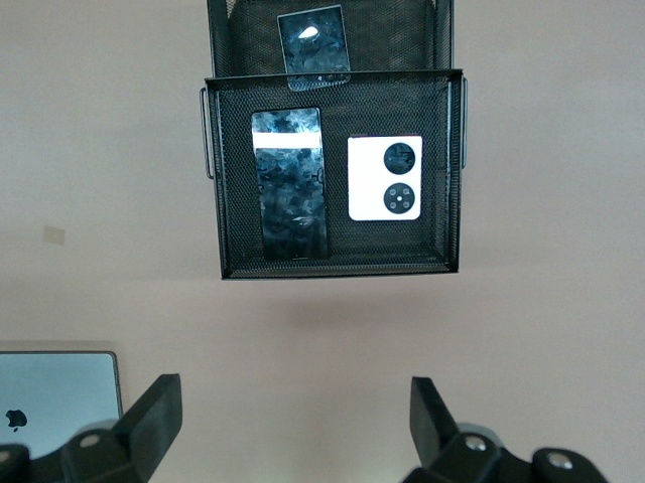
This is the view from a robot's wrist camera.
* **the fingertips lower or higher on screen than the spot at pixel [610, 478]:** higher
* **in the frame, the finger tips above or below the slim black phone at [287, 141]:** below
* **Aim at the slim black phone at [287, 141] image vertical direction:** up
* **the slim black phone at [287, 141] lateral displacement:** left by 25 mm
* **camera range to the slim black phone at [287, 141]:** 404 mm
